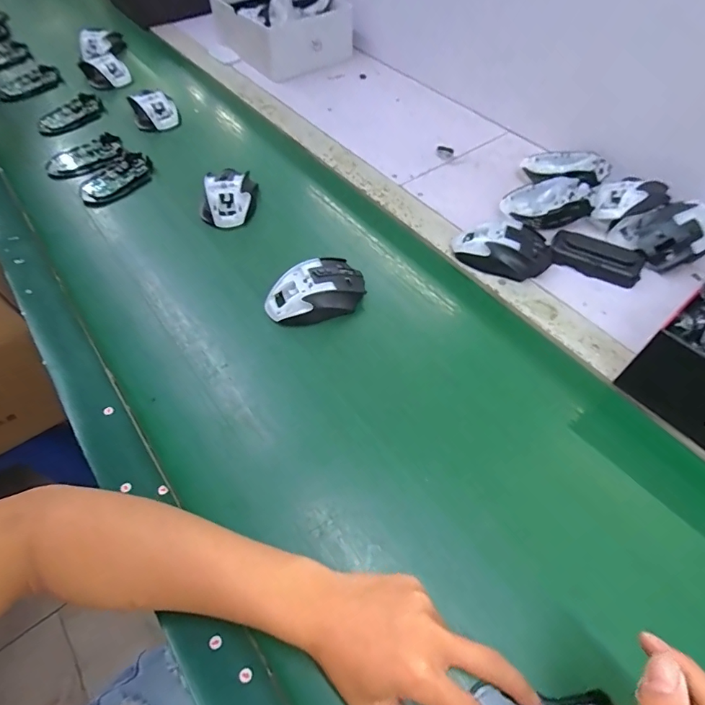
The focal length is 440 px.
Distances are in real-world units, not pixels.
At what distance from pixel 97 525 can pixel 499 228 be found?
507mm

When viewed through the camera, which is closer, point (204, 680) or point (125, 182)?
point (204, 680)

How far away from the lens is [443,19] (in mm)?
914

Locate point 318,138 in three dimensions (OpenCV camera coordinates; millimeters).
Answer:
(-57, -356, 734)

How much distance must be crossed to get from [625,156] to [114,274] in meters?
1.161

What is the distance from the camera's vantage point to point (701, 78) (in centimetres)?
96.6

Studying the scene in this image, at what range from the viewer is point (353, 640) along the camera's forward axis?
27.7 centimetres

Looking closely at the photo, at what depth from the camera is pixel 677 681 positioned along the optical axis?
23.1 centimetres

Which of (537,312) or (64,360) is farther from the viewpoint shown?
(537,312)

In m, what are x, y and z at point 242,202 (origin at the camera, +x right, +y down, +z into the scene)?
(-0.149, -0.203, 0.597)

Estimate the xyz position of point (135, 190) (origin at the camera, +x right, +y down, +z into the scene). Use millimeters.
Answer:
(-320, -238, 648)

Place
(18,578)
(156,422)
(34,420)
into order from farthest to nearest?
(34,420)
(156,422)
(18,578)

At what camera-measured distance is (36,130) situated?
735 millimetres

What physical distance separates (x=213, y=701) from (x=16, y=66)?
3.734ft

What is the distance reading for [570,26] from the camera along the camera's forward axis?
3.087 ft

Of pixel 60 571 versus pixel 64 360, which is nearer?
pixel 60 571

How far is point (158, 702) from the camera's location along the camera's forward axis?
443 mm

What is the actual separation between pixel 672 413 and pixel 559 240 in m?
0.257

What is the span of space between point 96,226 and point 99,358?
0.817ft

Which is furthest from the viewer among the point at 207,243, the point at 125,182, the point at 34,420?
the point at 34,420

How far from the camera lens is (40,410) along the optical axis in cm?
71.9

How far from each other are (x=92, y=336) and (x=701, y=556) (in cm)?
70.1

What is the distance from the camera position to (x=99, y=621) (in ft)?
3.238
